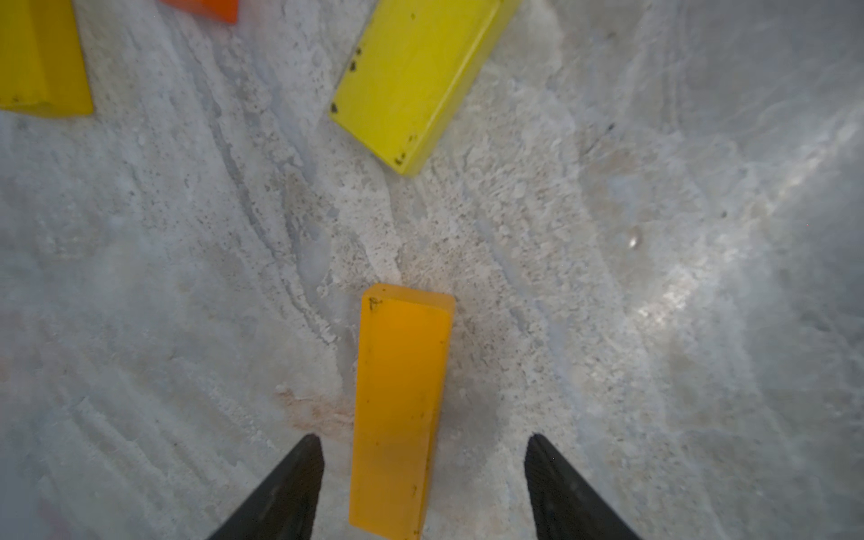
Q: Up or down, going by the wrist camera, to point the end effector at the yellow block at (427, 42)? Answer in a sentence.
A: That's a move up.
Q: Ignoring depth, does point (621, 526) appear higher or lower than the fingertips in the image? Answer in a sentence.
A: In the image, point (621, 526) appears lower than the fingertips.
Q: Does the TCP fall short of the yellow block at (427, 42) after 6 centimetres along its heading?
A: Nope
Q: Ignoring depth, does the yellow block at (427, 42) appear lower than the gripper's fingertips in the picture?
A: Nope.
